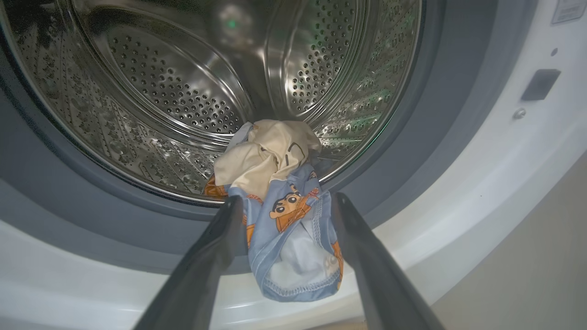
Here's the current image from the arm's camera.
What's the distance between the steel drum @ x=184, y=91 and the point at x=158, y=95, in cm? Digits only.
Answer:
5
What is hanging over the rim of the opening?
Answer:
Blue and cream fabric items
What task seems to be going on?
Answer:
Loading or unloading a washing machine
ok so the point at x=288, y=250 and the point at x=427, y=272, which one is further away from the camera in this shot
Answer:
point at x=427, y=272
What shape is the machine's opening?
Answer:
The opening is round.
